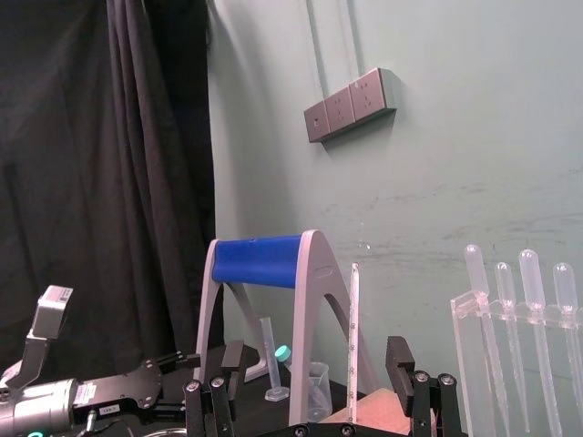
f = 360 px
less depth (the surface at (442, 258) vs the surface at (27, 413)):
The surface at (27, 413).
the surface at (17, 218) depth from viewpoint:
1.09 m.
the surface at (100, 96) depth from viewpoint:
1.21 m.
